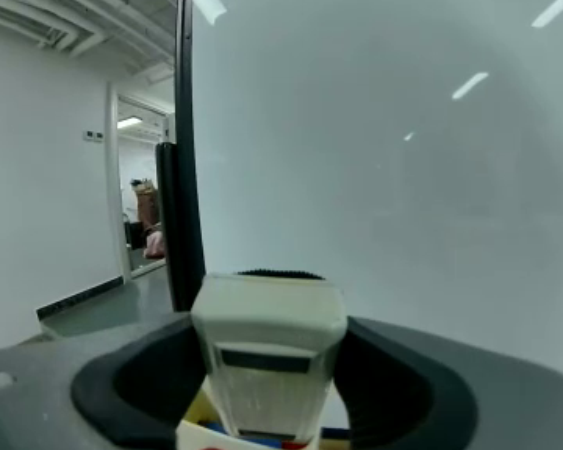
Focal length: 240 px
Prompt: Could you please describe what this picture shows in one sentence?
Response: A close-up view from a gripper shows a pale object between its dark jaws in front of a large, glossy whitish panel, with a white wall and an open doorway to the left.

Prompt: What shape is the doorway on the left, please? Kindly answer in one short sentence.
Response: The doorway is a tall rectangle.

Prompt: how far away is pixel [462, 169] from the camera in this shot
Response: 0.156 m

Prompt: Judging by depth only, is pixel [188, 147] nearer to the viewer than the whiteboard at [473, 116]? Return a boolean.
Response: False

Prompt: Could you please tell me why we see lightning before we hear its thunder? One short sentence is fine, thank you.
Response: Light travels through air much faster than sound does.

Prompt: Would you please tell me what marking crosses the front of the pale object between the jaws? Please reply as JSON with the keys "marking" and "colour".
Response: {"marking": "horizontal band", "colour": "black"}

